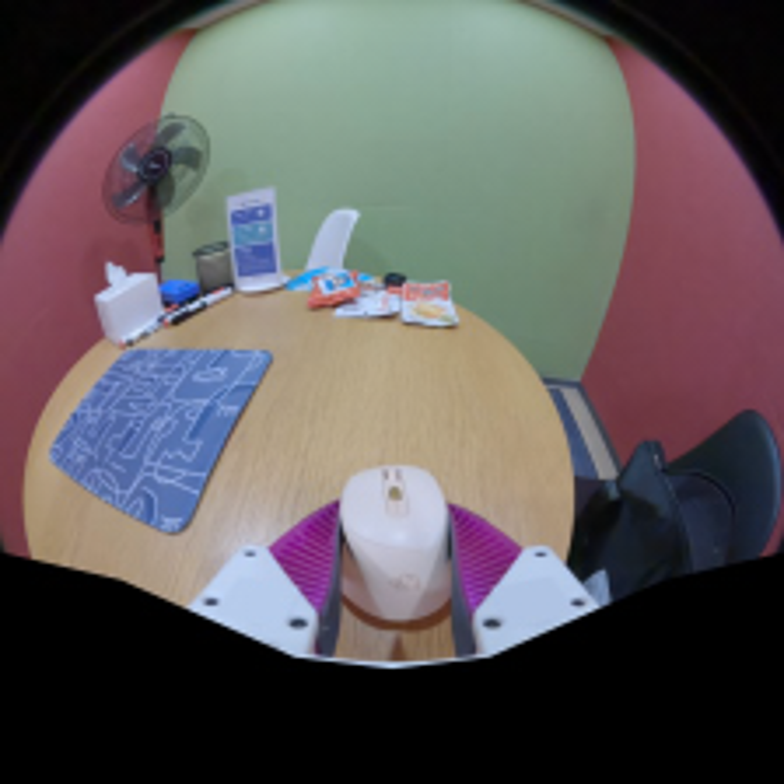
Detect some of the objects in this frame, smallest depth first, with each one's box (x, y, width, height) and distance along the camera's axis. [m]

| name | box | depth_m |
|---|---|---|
| blue sign stand | [228, 189, 59, 105] | 0.466 |
| snack packet | [308, 270, 52, 38] | 0.471 |
| snack packet | [336, 290, 63, 28] | 0.472 |
| snack packet | [402, 280, 56, 46] | 0.488 |
| snack packet | [287, 266, 87, 24] | 0.560 |
| white chair | [308, 210, 52, 60] | 0.889 |

